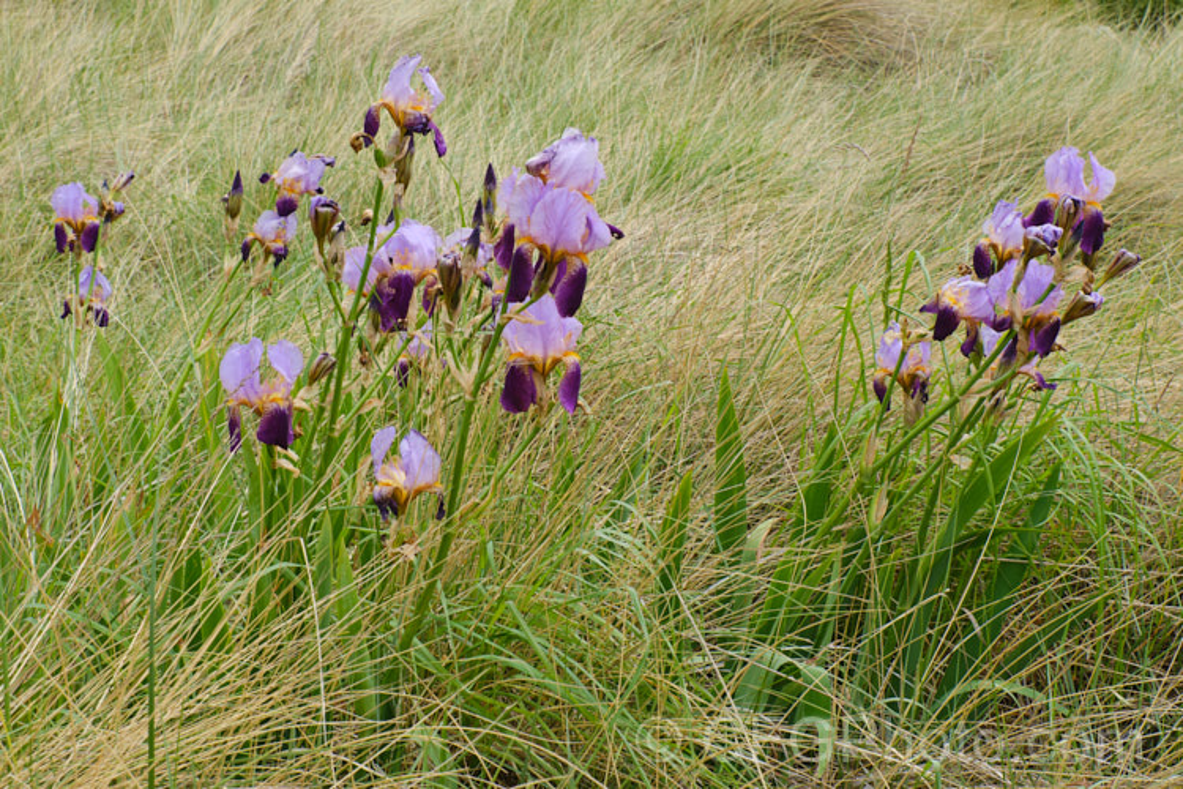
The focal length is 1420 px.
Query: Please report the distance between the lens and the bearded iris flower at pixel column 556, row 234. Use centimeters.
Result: 127
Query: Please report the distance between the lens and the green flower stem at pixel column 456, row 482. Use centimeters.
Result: 139
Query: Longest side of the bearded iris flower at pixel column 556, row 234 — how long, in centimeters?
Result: 13
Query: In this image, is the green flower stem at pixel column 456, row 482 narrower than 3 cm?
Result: Yes
